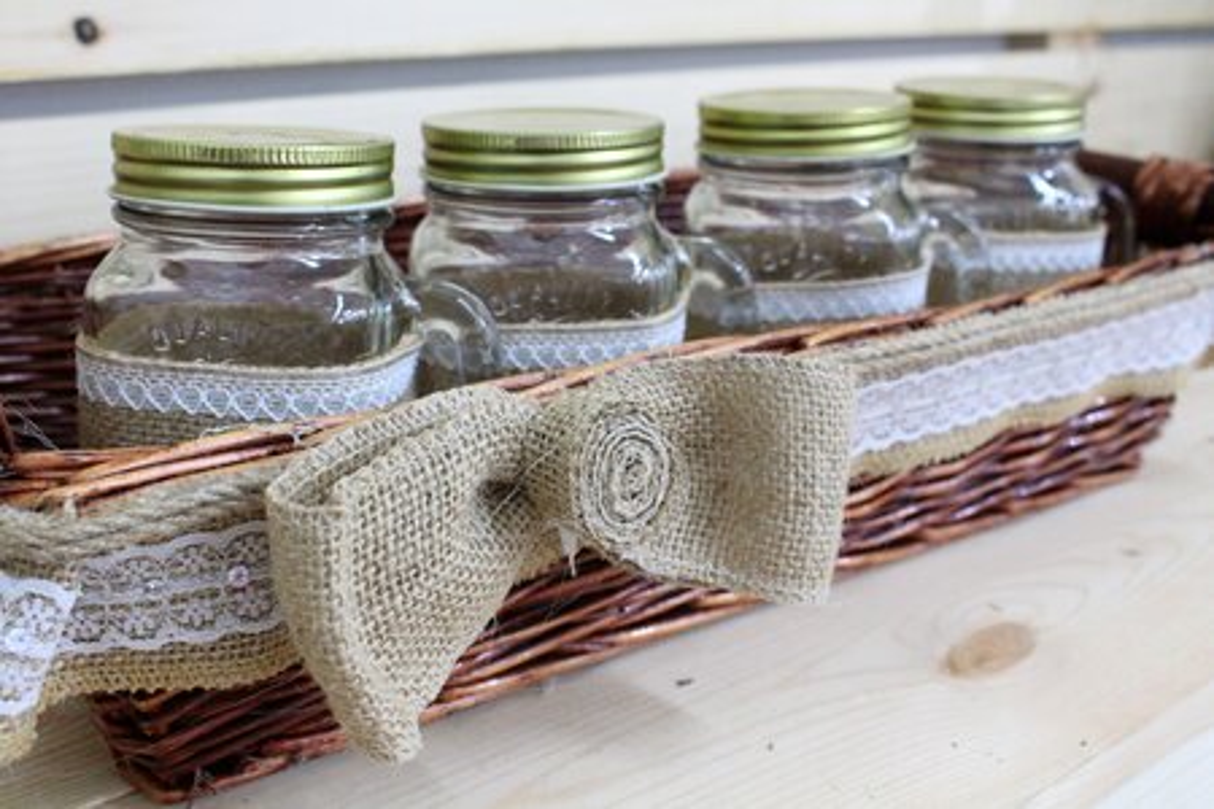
The width of the jar handle seen at (454, 335) is 0.030 meters.
In reality, the glass mason jar seen at (252, 284) is 0.099 meters wide.
The 3D distance between the gold jar lid seen at (252, 168) and the burlap bow seen at (548, 497) comes to 0.108 meters.
In camera coordinates, the lace ribbon seen at (244, 384) has a depth of 0.534 meters.
